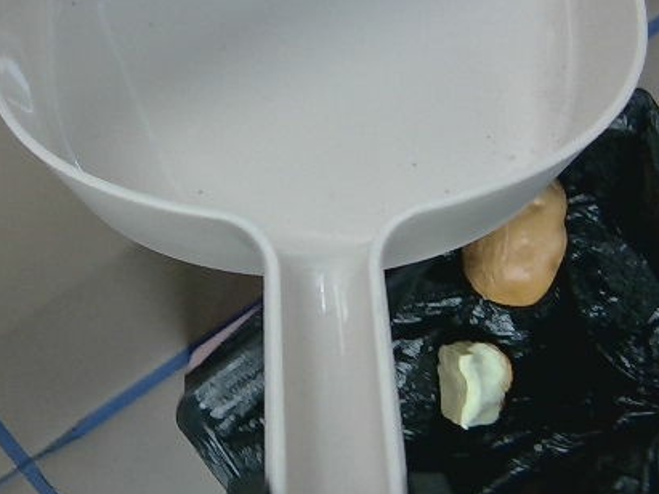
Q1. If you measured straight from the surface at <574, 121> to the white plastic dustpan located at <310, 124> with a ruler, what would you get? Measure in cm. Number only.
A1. 8.5

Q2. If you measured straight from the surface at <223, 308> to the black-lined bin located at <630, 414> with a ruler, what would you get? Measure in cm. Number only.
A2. 26.8

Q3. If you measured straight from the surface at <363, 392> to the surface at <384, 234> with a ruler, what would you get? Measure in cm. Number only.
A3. 3.8

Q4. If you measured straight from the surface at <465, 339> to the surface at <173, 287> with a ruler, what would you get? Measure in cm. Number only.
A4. 18.8

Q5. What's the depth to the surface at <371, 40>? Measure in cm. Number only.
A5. 26.3

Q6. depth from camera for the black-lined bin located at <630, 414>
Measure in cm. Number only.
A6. 48.4

